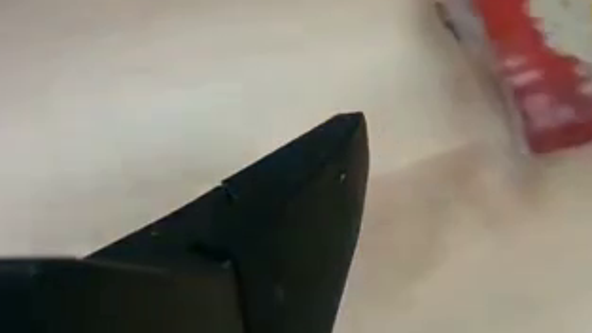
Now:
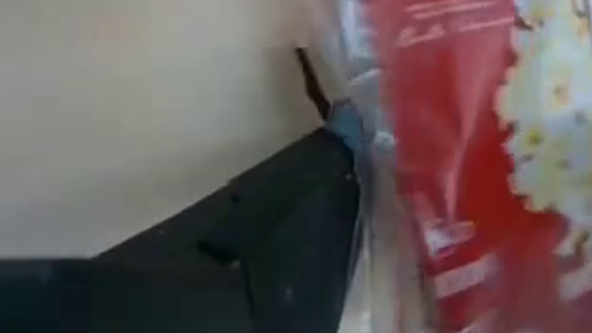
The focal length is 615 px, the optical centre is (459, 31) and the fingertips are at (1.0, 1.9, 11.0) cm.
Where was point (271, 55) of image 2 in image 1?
[420, 6]
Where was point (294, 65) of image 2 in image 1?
[433, 9]
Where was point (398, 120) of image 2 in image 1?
[480, 21]
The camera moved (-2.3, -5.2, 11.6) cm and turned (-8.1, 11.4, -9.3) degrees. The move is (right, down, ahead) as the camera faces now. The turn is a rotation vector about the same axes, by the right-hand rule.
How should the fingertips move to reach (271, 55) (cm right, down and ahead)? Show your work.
Same point in image 1: (420, 6)
Lens distortion: small
With the camera's turn undone = (420, 6) rotated by (8.1, -11.4, 9.3) degrees = (305, -101)
Shift in y = -101 - 55 = -156 px
Pixels from centre = -101 - 31 = -132 px
Depth = (focal length · move down - pixels from centre · move ahead) / shift = (615 · (-5.2) - (-132) · 11.6) / (-156) = (-3198 - (-1531.2)) / (-156) = -1666.8 / (-156) = 10.7 cm
Right of the camera = (x - centre x) · depth / focal length = (271 - 459) · 10.7 / 615 = -3.3 cm
Down from the camera = (y - centre y) · depth / focal length = (55 - 31) · 10.7 / 615 = 0.4 cm
Offset = (right, down, depth) - fingertips = (-3.3, 0.4, 10.7) - (1.0, 1.9, 11.0) = (-4.3, -1.5, -0.3) cm
Between the fingers? maybe
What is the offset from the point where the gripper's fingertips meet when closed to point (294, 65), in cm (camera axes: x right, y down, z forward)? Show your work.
Same point in image 1: (433, 9)
Lens distortion: small
With the camera's turn undone = (433, 9) rotated by (8.1, -11.4, 9.3) degrees = (318, -95)
Shift in y = -95 - 65 = -160 px
Pixels from centre = -95 - 31 = -126 px
Depth = (focal length · move down - pixels from centre · move ahead) / shift = (615 · (-5.2) - (-126) · 11.6) / (-160) = (-3198 - (-1461.6)) / (-160) = -1736.4 / (-160) = 10.9 cm
Right of the camera = (x - centre x) · depth / focal length = (294 - 459) · 10.9 / 615 = -2.9 cm
Down from the camera = (y - centre y) · depth / focal length = (65 - 31) · 10.9 / 615 = 0.6 cm
Offset = (right, down, depth) - fingertips = (-2.9, 0.6, 10.9) - (1.0, 1.9, 11.0) = (-3.9, -1.3, -0.1) cm
Between the fingers? maybe
